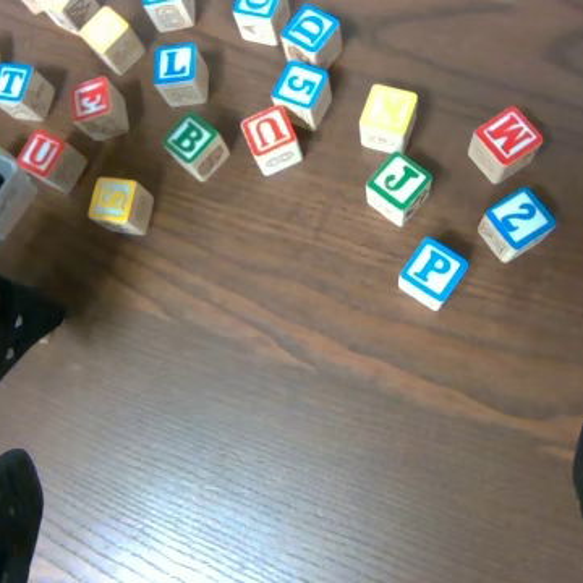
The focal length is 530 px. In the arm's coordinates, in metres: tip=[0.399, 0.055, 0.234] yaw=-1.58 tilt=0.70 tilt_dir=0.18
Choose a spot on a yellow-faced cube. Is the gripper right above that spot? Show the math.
Yellow-faced cube: pixel (387, 119)
Where the gripper would land: (352, 445)
Gap right in the image ≈ 0.028 m
Gap up in the image ≈ 0.199 m
Image right, in the arm's axes = (cos(yaw), sin(yaw)) = (cos(-1.58), sin(-1.58)) = (-0.009, -1.000)
Image up, in the arm's axes = (-sin(yaw), cos(yaw)) = (1.000, -0.009)
Move = gap right × image right + gap up × image up = 0.028 × (-0.009, -1.000) + 0.199 × (1.000, -0.009) = (0.199, -0.030) m
Goal = tip + move = (0.399, 0.055) + (0.199, -0.030) = (0.598, 0.025) m
Length of the move = √(0.199² + (-0.030)²) = 0.201 m
Lined up (within 0.02 m)? 0.201 ≥ 0.02, so no
